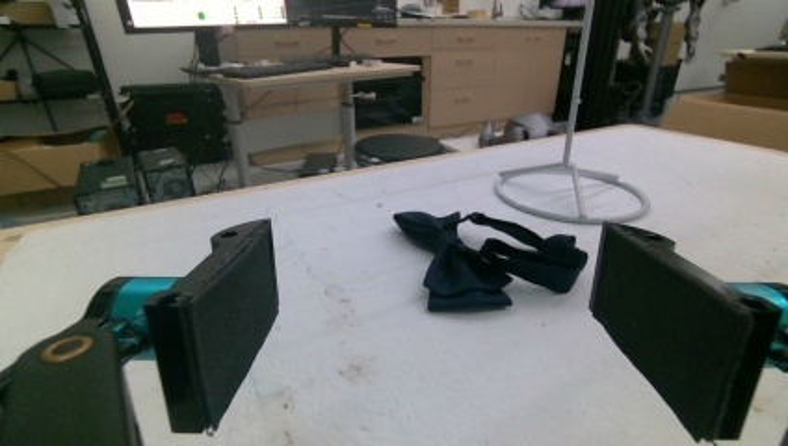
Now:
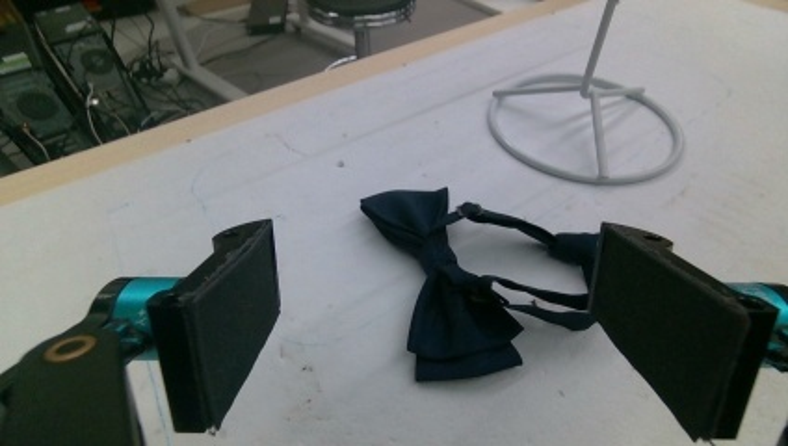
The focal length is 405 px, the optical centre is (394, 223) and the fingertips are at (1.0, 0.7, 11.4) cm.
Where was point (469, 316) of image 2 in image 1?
[470, 270]
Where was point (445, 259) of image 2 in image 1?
[454, 240]
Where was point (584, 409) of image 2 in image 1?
[562, 334]
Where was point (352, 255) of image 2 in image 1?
[384, 249]
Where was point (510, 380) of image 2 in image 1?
[502, 315]
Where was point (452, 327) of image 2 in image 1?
[457, 276]
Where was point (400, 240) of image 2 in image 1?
[421, 236]
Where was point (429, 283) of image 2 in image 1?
[441, 253]
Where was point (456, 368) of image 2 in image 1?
[458, 300]
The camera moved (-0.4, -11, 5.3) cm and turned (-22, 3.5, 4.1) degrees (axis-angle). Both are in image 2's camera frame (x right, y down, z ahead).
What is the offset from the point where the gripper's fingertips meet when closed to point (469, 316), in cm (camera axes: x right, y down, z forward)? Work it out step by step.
In image 1: (470, 270)
Lens distortion: small
Without the rotation = (470, 270) rotated by (22, -3.5, -4.1) degrees = (444, 107)
Disparity in y = 107 - 316 = -209 px
Pixels from centre = 107 - 223 = -116 px
Depth = (focal length · move down - pixels from centre · move ahead) / disparity = (405 · (-11) - (-116) · 5.3) / (-209) = (-4455 - (-614.8)) / (-209) = -3840.2 / (-209) = 18.4 cm
Right of the camera = (x - centre x) · depth / focal length = (469 - 394) · 18.4 / 405 = 3.4 cm
Down from the camera = (y - centre y) · depth / focal length = (316 - 223) · 18.4 / 405 = 4.2 cm
Offset = (right, down, depth) - fingertips = (3.4, 4.2, 18.4) - (1.0, 0.7, 11.4) = (2.4, 3.5, 7.0) cm
Between the fingers? no
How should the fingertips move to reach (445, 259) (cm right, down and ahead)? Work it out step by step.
In image 1: (454, 240)
Lens distortion: small
Without the rotation = (454, 240) rotated by (22, -3.5, -4.1) degrees = (427, 76)
Disparity in y = 76 - 259 = -183 px
Pixels from centre = 76 - 223 = -147 px
Depth = (focal length · move down - pixels from centre · move ahead) / disparity = (405 · (-11) - (-147) · 5.3) / (-183) = (-4455 - (-779.1)) / (-183) = -3675.9 / (-183) = 20.1 cm
Right of the camera = (x - centre x) · depth / focal length = (445 - 394) · 20.1 / 405 = 2.5 cm
Down from the camera = (y - centre y) · depth / focal length = (259 - 223) · 20.1 / 405 = 1.8 cm
Offset = (right, down, depth) - fingertips = (2.5, 1.8, 20.1) - (1.0, 0.7, 11.4) = (1.5, 1.1, 8.7) cm
Between the fingers? no
